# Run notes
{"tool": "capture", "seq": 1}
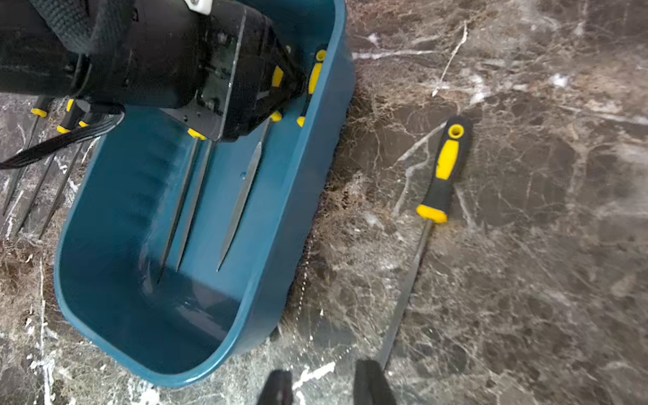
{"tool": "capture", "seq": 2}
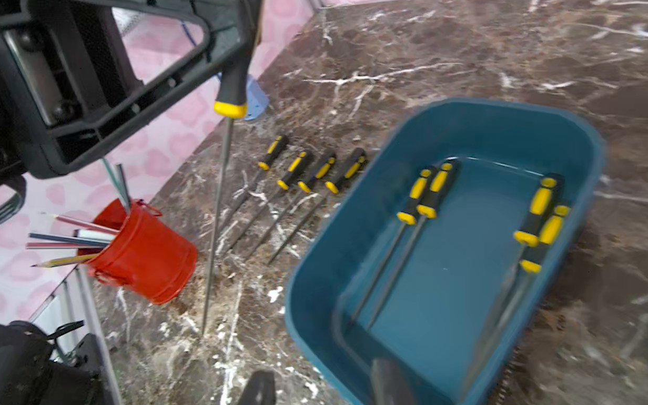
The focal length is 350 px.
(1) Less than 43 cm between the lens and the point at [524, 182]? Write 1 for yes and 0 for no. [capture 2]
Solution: 1
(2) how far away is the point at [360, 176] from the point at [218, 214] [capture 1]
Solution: 11.5 cm or so.
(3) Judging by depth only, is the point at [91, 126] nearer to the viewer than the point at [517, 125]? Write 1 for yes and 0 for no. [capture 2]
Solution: 1
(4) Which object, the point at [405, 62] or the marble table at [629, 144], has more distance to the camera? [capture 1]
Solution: The more distant is the point at [405, 62].
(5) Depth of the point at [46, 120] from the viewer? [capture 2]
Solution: Approximately 11.3 cm.
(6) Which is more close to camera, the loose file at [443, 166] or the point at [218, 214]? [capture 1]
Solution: The loose file at [443, 166] is closest.
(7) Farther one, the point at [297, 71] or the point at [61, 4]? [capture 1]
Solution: I think the point at [297, 71].
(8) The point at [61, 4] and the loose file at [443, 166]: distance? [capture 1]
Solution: Roughly 19.3 cm.
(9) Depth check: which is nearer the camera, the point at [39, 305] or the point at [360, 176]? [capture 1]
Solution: That would be the point at [360, 176].
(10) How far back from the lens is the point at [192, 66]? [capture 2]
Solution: Close to 12.2 cm.
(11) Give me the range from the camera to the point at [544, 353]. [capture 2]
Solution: Estimated at 25.0 cm.
